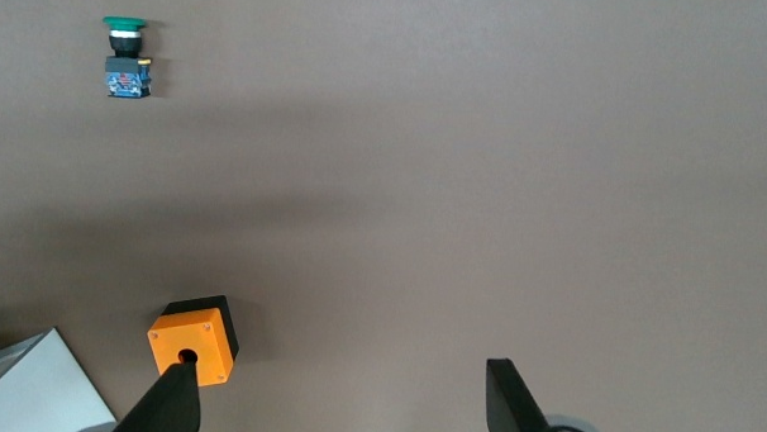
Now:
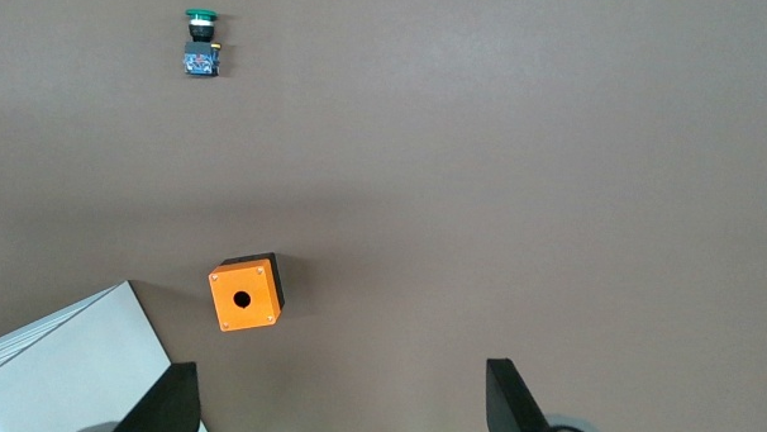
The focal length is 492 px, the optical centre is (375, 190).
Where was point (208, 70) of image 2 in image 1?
[136, 92]
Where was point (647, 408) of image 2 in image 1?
out of view
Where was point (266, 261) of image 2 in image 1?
[215, 311]
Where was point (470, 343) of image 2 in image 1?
[442, 386]
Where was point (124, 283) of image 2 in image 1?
[52, 330]
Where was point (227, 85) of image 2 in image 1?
[162, 106]
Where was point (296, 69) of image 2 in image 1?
[245, 89]
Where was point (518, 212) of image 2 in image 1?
[499, 251]
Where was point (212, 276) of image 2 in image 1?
[151, 333]
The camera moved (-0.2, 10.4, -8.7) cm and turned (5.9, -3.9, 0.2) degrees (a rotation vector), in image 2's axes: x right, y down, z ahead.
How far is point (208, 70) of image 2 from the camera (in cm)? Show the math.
Same point in image 1: (136, 92)
Lens distortion: small
Corrected for the turn = (136, 92) rotated by (-5.9, 3.9, -0.2) degrees = (179, 147)
Parallax in y = 147 - 70 = 77 px
Pixels from centre = 147 - 190 = -43 px
Depth = (focal length * move down - pixels from centre * move ahead) / parallax = (492 * 10.4 - (-43) * (-8.7)) / 77 = (5116.8 - 374.1) / 77 = 4742.7 / 77 = 61.6 cm
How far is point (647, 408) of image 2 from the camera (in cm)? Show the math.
Same point in image 1: out of view, so can't triangulate
Estimated depth ~ 69.4 cm
